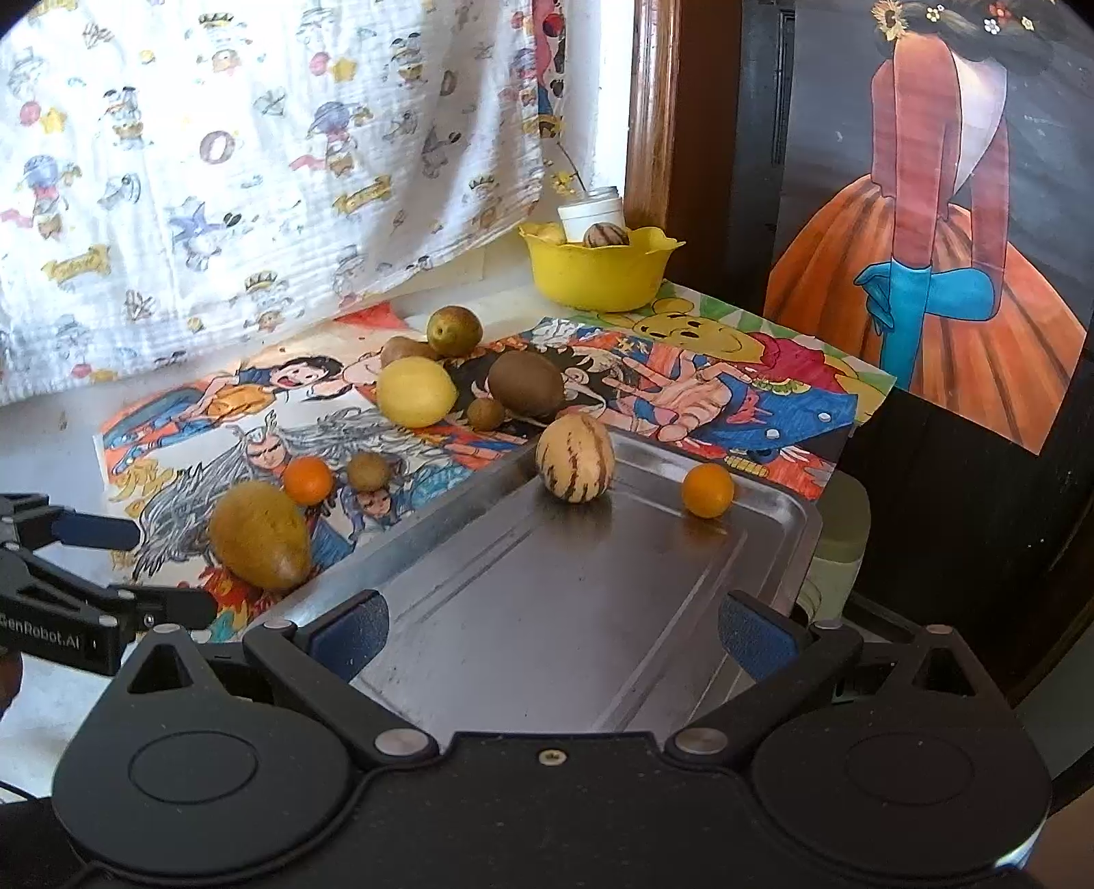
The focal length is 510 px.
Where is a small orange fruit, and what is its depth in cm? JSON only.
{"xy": [708, 485], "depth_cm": 29.3}
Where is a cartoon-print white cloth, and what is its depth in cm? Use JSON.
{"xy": [210, 174], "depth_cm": 32.6}
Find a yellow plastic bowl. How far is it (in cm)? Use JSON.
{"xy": [621, 275], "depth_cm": 57.4}
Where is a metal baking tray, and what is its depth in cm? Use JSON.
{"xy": [537, 613], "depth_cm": 24.7}
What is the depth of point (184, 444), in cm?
32.2
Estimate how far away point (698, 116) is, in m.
0.628
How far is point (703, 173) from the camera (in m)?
0.705
